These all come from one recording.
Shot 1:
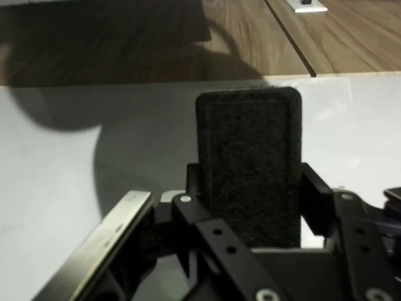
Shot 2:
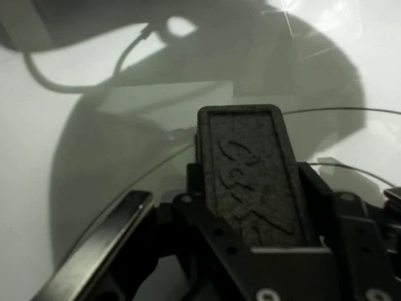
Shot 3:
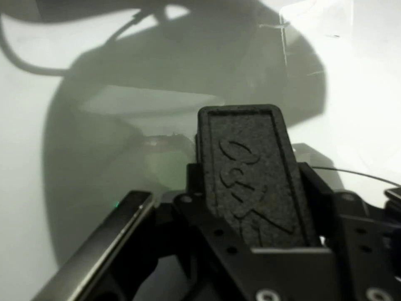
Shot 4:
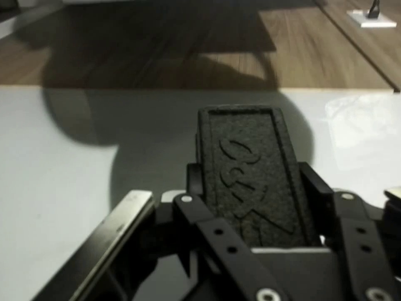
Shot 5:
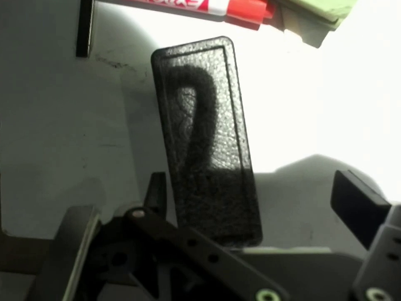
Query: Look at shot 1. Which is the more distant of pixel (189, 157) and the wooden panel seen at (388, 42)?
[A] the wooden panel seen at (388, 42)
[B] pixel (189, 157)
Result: A
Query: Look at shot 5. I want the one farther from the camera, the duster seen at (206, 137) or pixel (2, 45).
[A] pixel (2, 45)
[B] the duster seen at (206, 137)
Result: A
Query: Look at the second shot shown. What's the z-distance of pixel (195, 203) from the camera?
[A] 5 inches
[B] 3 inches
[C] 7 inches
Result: A
